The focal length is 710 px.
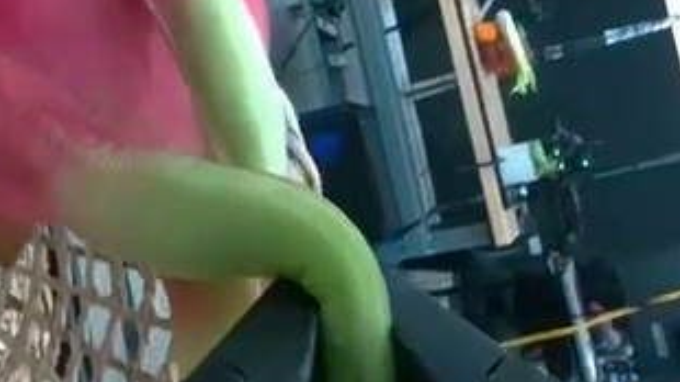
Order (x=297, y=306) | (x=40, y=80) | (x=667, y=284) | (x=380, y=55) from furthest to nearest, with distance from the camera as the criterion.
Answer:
1. (x=667, y=284)
2. (x=380, y=55)
3. (x=40, y=80)
4. (x=297, y=306)

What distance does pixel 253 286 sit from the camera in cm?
10.1

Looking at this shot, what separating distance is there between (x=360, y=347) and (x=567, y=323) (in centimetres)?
345.0

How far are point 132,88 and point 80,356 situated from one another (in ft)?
0.91

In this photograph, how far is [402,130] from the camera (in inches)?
102.73

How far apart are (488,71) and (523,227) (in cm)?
64.5

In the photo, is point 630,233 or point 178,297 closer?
point 178,297

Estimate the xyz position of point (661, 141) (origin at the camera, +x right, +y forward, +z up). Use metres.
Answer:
(1.614, 3.776, 0.255)

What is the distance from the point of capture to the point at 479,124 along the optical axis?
242.5 centimetres

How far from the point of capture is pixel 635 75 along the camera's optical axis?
3814 mm

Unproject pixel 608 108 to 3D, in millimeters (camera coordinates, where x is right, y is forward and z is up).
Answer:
(1385, 3852, 434)

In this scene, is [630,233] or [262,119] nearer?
[262,119]

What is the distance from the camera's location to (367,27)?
2.67m

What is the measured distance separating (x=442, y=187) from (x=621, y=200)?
4.757ft

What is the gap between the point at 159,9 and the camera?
0.10 meters

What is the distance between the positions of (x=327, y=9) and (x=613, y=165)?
6.188 feet

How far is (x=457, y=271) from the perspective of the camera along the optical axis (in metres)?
3.23

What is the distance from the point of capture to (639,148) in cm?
380.3

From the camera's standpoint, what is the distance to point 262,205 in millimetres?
95

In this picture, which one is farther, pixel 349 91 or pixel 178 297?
pixel 349 91

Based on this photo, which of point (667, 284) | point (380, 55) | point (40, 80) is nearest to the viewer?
point (40, 80)

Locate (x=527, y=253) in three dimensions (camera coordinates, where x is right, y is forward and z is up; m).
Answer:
(0.764, 3.050, -0.256)

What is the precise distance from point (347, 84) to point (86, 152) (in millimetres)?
2682
